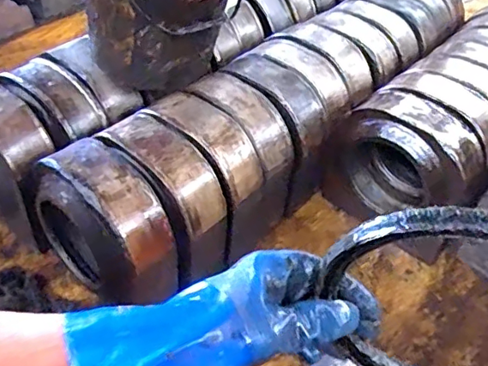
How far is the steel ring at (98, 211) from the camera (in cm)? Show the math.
Edges: (72, 143), (155, 303)
Actual size ≈ 31.3 cm
Apparent size = sqrt((155 - 72)^2 + (303 - 143)^2) = 180 px
Focal length ≈ 530 px
Distance from the camera = focal length * actual size / apparent size = 530 * 31.3 / 180 = 92.2 cm
